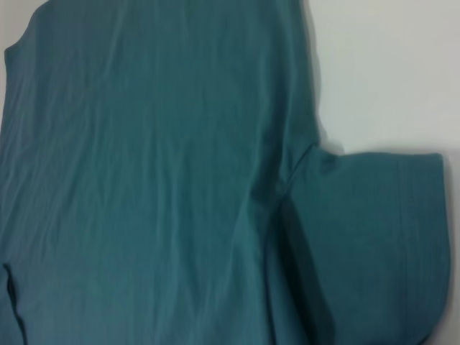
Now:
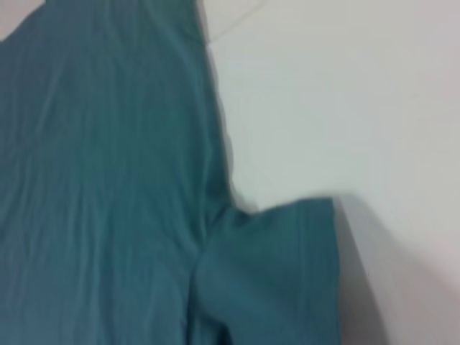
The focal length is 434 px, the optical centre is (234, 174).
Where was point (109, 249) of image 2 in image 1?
[188, 189]
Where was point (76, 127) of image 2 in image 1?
[145, 65]
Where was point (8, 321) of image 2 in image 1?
[88, 266]
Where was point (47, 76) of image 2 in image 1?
[111, 15]
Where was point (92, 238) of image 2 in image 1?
[169, 178]
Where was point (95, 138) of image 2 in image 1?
[166, 74]
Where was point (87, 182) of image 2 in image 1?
[160, 121]
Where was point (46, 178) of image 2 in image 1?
[117, 121]
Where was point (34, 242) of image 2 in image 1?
[110, 186]
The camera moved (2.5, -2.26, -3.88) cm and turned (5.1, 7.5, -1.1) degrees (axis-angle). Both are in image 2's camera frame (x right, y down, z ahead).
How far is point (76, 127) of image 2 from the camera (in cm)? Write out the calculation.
In image 1: (145, 65)
Lens distortion: small
Corrected for the turn = (145, 65) rotated by (-5.1, -7.5, 1.1) degrees = (88, 100)
Shift in y = 100 − 127 = -27 px
Pixels from centre = 100 − 174 = -74 px
Depth = (focal length × move down − pixels from centre × move ahead) ÷ shift = (434 × (-2.26) − (-74) × (-3.88)) ÷ (-27) = (-980.84 − 287.12) ÷ (-27) = -1267.96 ÷ (-27) = 47.0 cm
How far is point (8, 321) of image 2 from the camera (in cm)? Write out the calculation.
In image 1: (88, 266)
Lens distortion: small
Corrected for the turn = (88, 266) rotated by (-5.1, -7.5, 1.1) degrees = (15, 310)
Shift in y = 310 − 321 = -11 px
Pixels from centre = 310 − 174 = 136 px
Depth = (focal length × move down − pixels from centre × move ahead) ÷ shift = (434 × (-2.26) − 136 × (-3.88)) ÷ (-11) = (-980.84 − (-527.68)) ÷ (-11) = -453.16 ÷ (-11) = 41.2 cm
